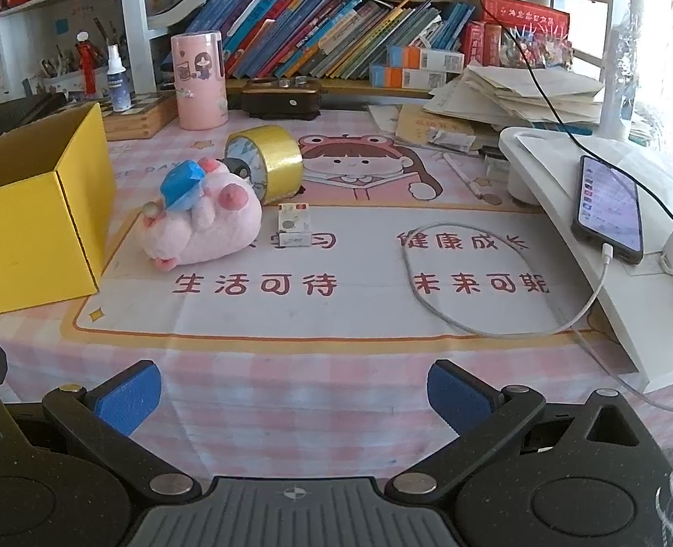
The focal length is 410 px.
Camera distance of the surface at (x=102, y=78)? 75.2 cm.
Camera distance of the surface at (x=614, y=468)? 5.6 cm.
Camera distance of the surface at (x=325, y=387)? 27.2 cm.
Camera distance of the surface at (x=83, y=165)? 31.8 cm.
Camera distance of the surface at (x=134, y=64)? 66.8 cm.
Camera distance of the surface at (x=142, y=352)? 27.6 cm.
